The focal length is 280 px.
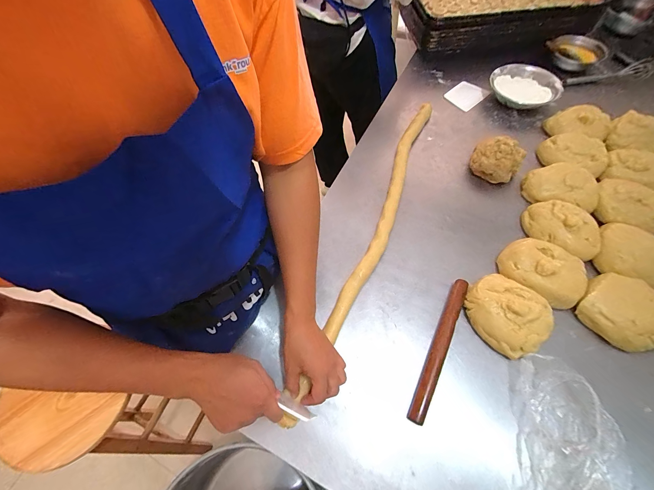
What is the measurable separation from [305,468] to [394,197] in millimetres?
559

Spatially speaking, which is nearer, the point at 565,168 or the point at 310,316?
the point at 310,316

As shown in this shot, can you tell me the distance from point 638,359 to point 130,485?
156.5cm

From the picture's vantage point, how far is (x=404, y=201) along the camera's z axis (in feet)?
2.314

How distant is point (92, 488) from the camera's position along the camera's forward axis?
1.077m

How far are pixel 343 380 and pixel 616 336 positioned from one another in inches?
19.42

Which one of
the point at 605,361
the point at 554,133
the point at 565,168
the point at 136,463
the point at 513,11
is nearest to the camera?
the point at 605,361

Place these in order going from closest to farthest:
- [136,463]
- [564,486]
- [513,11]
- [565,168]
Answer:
[564,486]
[565,168]
[513,11]
[136,463]

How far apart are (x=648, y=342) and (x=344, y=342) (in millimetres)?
532

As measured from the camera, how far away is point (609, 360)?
0.511 metres

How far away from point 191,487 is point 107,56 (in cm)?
107.8

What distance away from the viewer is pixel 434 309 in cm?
56.3

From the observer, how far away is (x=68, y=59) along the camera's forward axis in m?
0.172

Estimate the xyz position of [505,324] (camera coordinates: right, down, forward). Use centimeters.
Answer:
(32.0, 14.2, 50.8)

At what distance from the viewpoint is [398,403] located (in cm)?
49.2

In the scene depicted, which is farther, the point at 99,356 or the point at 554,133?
the point at 554,133

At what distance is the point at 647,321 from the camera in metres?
0.489

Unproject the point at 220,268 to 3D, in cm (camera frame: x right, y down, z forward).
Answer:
(-14.2, 3.1, 37.7)

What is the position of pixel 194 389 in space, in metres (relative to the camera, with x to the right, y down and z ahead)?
(-0.171, 0.186, 0.365)

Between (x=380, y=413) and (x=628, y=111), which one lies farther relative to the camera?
(x=628, y=111)

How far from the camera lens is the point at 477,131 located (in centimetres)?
79.0

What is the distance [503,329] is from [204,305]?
0.506m

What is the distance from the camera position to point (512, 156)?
2.169 ft
